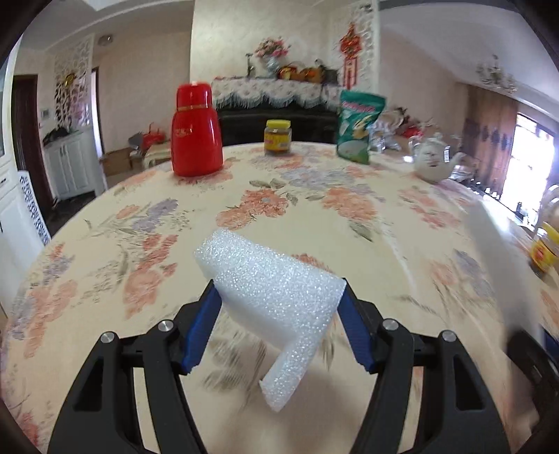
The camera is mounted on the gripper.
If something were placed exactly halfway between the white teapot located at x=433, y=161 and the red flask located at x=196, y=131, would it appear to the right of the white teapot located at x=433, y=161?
no
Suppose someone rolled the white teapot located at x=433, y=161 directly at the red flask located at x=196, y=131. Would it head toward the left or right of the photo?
left
